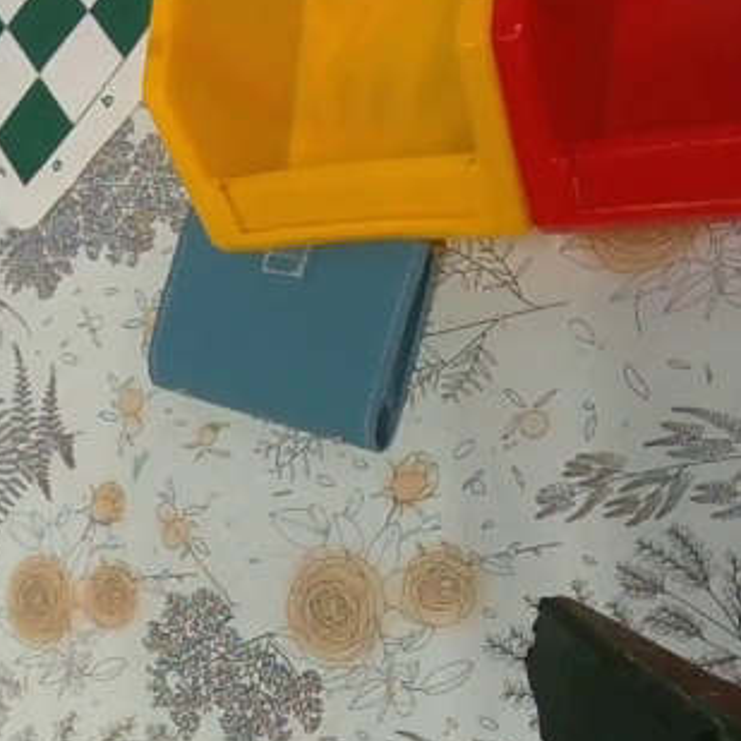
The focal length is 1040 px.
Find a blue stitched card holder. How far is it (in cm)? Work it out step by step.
Location: (291, 327)
Endpoints: (266, 419), (307, 248)
Size in the image = √((307 − 266)² + (419 − 248)²) = 176 px
Actual size ≈ 6.2 cm
Distance from the camera = focal length × actual size ÷ size in the image = 1040 × 6.2 ÷ 176 = 36.6 cm
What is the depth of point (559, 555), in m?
0.34
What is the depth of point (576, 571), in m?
0.34
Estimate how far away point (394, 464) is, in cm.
37.3
